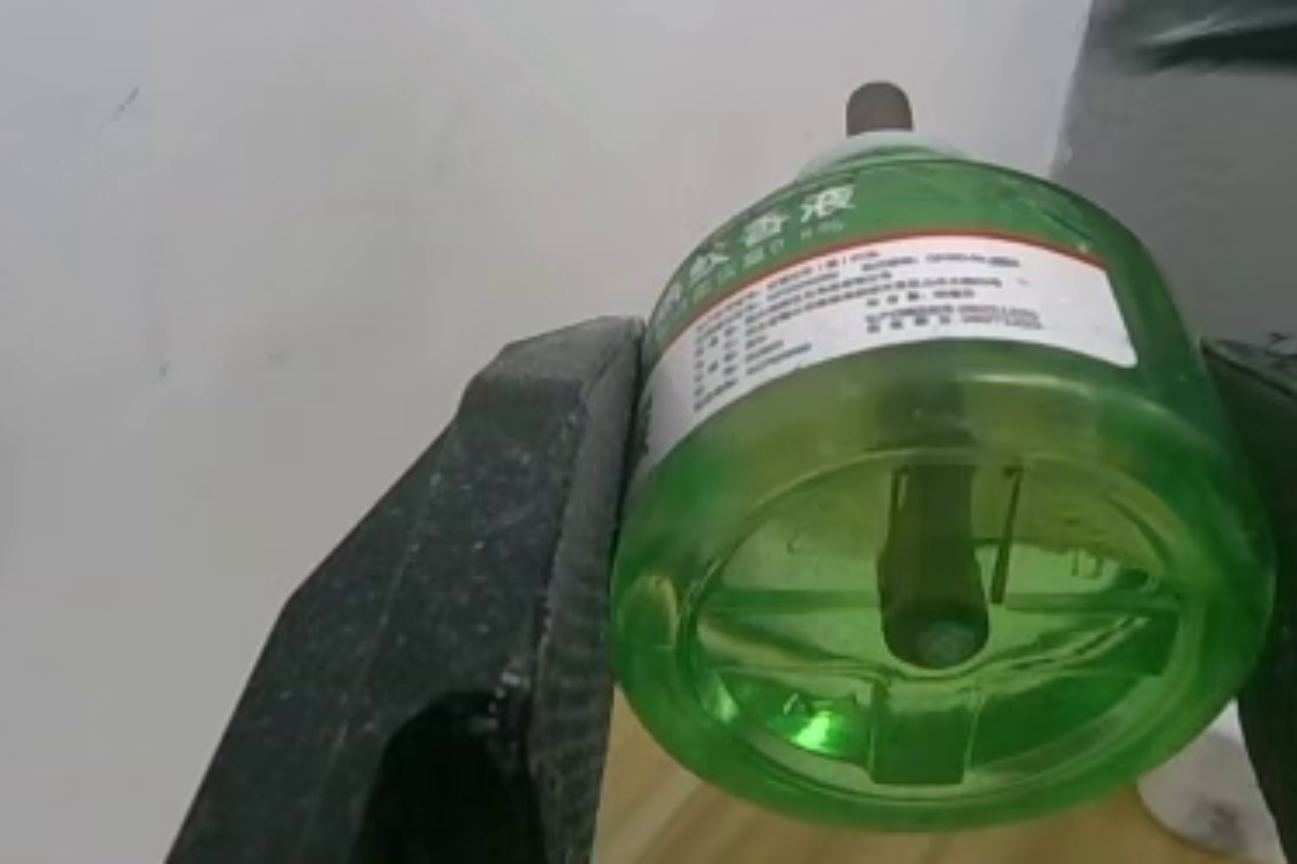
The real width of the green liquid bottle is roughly 46 millimeters.
